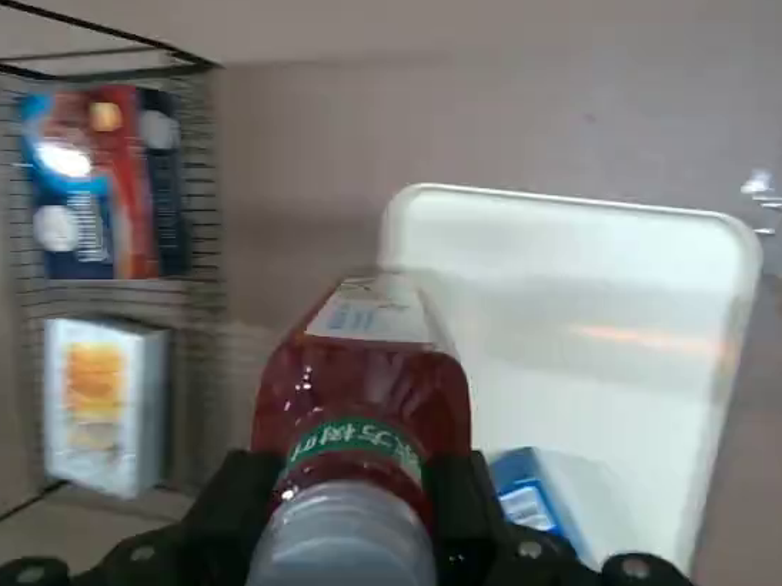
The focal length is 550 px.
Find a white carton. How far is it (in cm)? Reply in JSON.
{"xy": [106, 405], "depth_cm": 49.6}
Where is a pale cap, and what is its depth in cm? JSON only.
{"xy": [341, 568], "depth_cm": 9.6}
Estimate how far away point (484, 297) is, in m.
0.437
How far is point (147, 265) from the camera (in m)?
0.450
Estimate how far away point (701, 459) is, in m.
0.411
